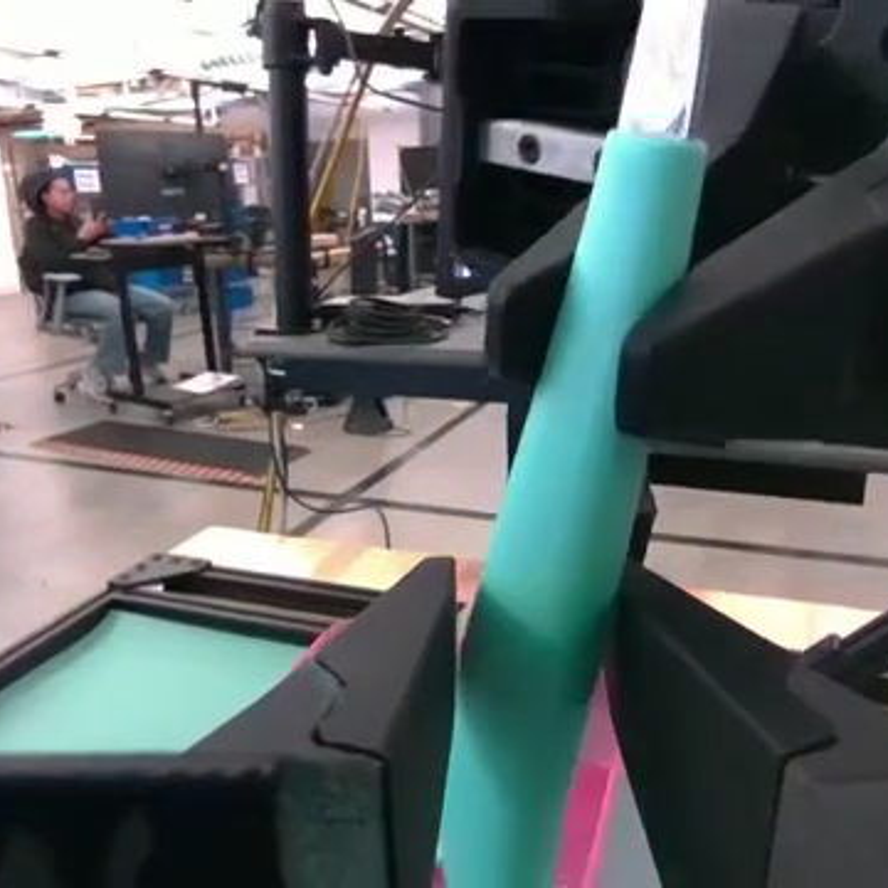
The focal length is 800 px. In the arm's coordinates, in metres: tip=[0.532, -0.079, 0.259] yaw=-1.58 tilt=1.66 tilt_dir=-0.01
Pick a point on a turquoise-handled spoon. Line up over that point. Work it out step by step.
Turquoise-handled spoon: at (551, 494)
Spot straight below the gripper: (529, 590)
Error right in the image ~ 0.000 m
Error up in the image ~ -0.011 m (as if seen from straight overhead; perspective puts the point's pixel above the landing spot)
Image right, in the arm's axes = (cos(yaw), sin(yaw)) = (cos(-1.58), sin(-1.58)) = (-0.009, -1.000)
Image up, in the arm's axes = (-sin(yaw), cos(yaw)) = (1.000, -0.009)
Move = error right * image right + error up * image up = 0.000 * (-0.009, -1.000) + (-0.011) * (1.000, -0.009) = (-0.011, 0.000) m
Goal = tip + move = (0.532, -0.079) + (-0.011, 0.000) = (0.521, -0.079) m
Length of the move = sqrt((-0.011)**2 + 0.000**2) = 0.011 m
Lined up before moving (within 0.02 m)? 0.011 < 0.02, so yes
